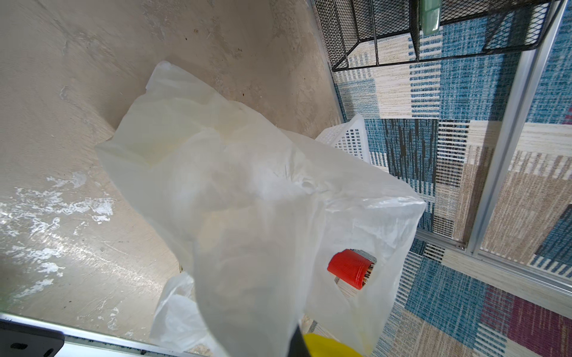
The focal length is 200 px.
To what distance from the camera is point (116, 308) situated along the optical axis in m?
0.323

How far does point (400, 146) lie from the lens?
65.7 centimetres

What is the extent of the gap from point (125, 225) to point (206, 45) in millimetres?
303

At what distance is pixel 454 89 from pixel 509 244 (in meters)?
0.572

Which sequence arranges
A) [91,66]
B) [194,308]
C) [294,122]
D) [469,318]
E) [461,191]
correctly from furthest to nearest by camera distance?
[469,318] → [461,191] → [294,122] → [91,66] → [194,308]

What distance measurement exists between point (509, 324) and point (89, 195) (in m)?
1.129

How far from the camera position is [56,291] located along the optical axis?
0.890ft

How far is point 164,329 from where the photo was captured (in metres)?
0.218

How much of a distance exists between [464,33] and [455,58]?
0.045 meters

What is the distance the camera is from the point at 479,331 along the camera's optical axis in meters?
0.646

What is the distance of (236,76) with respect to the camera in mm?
386

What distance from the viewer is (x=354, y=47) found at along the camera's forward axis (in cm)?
49.3

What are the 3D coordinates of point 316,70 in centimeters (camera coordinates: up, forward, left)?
(25.9, 53.9, -10.7)

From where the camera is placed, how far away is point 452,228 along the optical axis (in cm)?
77.7

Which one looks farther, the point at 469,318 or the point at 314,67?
the point at 469,318

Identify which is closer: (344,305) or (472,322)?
(344,305)

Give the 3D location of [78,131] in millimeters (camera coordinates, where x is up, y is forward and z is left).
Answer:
(51, 256, 254)

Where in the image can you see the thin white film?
(247, 201)
